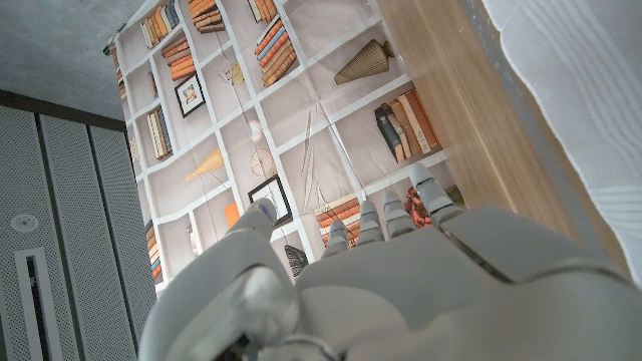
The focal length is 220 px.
the point at <164, 114> or the point at <93, 108> farther away: the point at <93, 108>
the point at <471, 46> distance from viewpoint: 23 centimeters
depth at the point at <301, 159>: 53 centimeters
the point at <85, 187>–the point at <471, 46> distance: 167 centimeters
depth to the point at <85, 187>: 117 centimeters
more remote of the point at <504, 46> and the point at <214, 121>: the point at <214, 121>
the point at <504, 46> ↔ the point at <93, 108> distance: 186 centimeters
